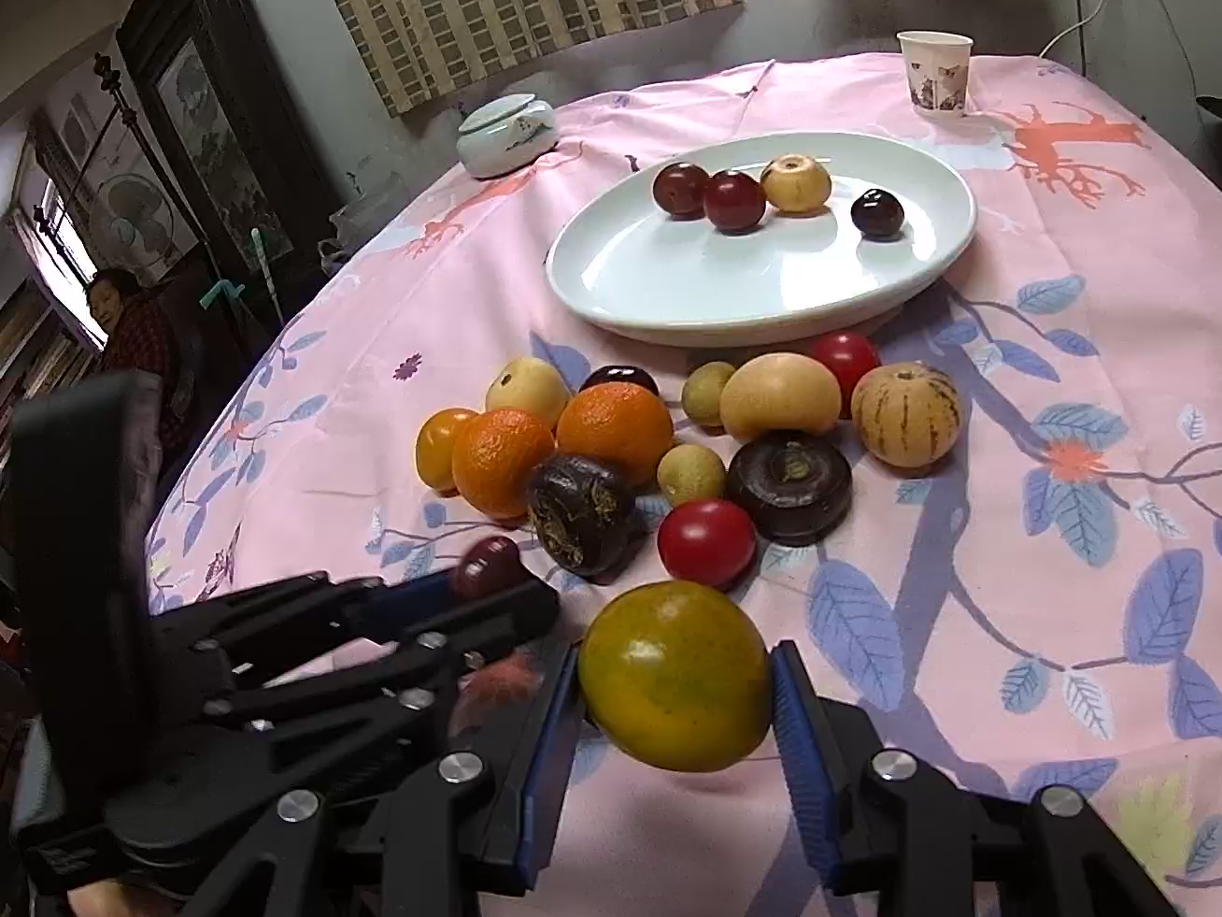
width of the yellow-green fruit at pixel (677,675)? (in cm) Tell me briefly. About 3.8 cm, judging by the image.
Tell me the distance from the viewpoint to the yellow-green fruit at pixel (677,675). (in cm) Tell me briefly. Depth: 10.2 cm.
